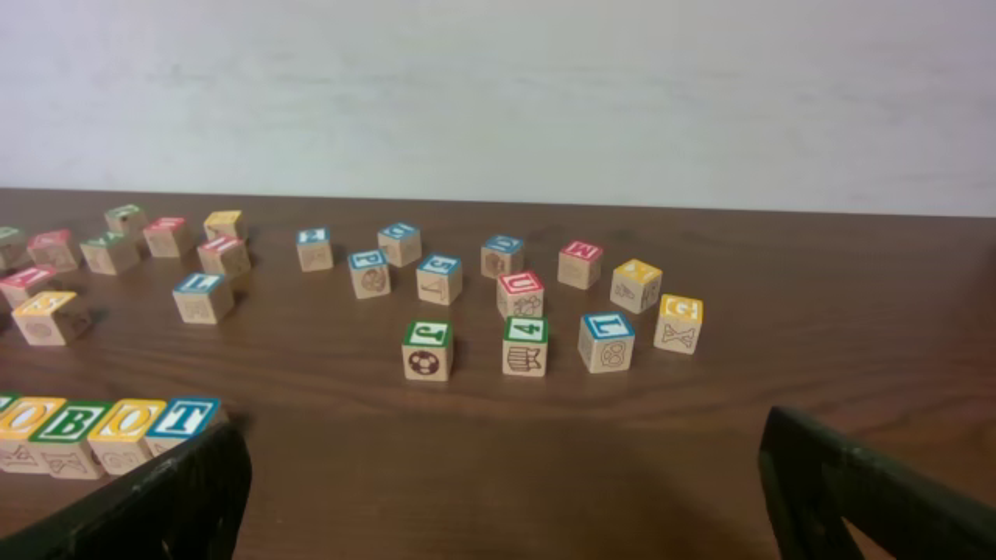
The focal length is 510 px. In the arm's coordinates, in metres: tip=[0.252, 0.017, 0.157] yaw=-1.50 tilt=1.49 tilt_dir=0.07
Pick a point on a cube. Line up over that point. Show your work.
Cube: pixel (427, 349)
Where the gripper would land: below the image
Gap right in the image ≈ -0.047 m
Gap up in the image ≈ 0.208 m
Image right, in the arm's axes = (cos(yaw), sin(yaw)) = (cos(-1.50), sin(-1.50)) = (0.071, -0.997)
Image up, in the arm's axes = (-sin(yaw), cos(yaw)) = (0.997, 0.071)
Move = gap right * image right + gap up * image up = -0.047 * (0.071, -0.997) + 0.208 * (0.997, 0.071) = (0.204, 0.062) m
Target = tip + move = (0.252, 0.017) + (0.204, 0.062) = (0.456, 0.079) m
Distance to move = sqrt(0.204^2 + 0.062^2) = 0.213 m
Lined up before the move (within 0.02 m)? 0.213 >= 0.02, so no
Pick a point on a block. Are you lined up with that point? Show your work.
Block: pixel (607, 336)
Where the gripper would land: below the image
Gap right in the image ≈ 0.076 m
Gap up in the image ≈ 0.219 m
Image right, in the arm's axes = (cos(yaw), sin(yaw)) = (cos(-1.50), sin(-1.50)) = (0.071, -0.997)
Image up, in the arm's axes = (-sin(yaw), cos(yaw)) = (0.997, 0.071)
Move = gap right * image right + gap up * image up = 0.076 * (0.071, -0.997) + 0.219 * (0.997, 0.071) = (0.224, -0.060) m
Target = tip + move = (0.252, 0.017) + (0.224, -0.060) = (0.476, -0.043) m
Distance to move = sqrt(0.224^2 + (-0.060)^2) = 0.232 m
Lined up (within 0.02 m)? 0.232 >= 0.02, so no
